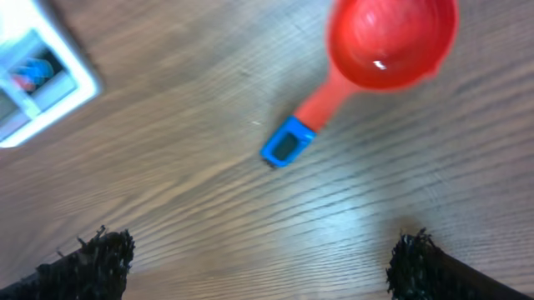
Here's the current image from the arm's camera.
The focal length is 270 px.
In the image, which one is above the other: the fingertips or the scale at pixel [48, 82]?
the scale at pixel [48, 82]
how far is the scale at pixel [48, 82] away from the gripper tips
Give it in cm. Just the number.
24.7
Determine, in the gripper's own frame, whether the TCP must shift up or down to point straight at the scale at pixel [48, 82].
up
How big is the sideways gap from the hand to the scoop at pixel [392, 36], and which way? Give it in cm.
8.0 to the right
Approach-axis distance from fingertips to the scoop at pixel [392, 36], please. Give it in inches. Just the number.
4.4
